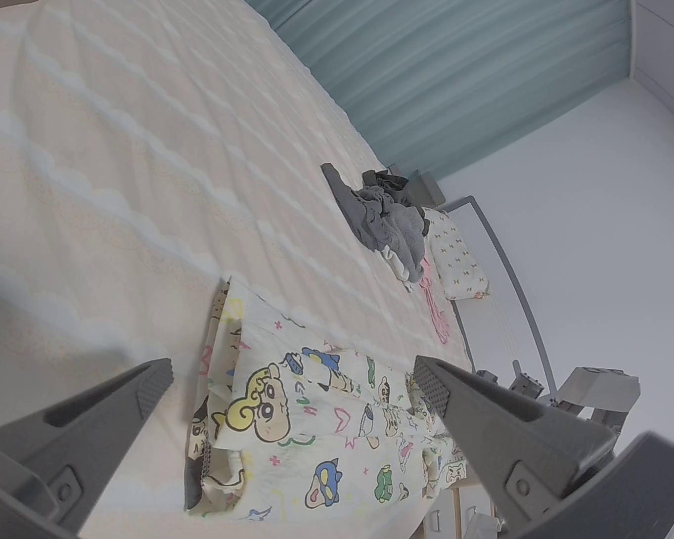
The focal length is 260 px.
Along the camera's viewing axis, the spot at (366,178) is 77 cm out.
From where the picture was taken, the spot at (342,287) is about 37 cm away.
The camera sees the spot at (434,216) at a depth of 168 cm.
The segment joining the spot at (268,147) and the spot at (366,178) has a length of 49 cm.
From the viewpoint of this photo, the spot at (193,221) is 18 cm away.
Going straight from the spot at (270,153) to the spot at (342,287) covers 22 cm.
